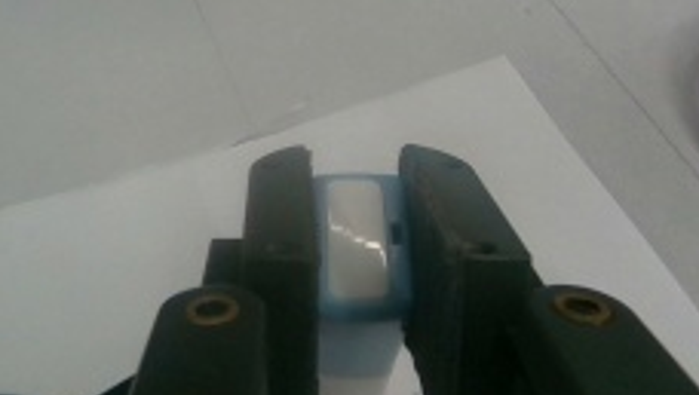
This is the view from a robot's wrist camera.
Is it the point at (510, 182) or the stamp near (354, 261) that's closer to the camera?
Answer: The stamp near (354, 261).
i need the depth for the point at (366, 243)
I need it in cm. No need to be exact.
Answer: 8 cm.
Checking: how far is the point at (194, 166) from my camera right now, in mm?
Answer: 156 mm.
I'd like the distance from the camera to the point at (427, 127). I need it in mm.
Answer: 165 mm.
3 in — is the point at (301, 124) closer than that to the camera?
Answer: No.
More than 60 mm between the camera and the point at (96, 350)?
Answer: Yes.
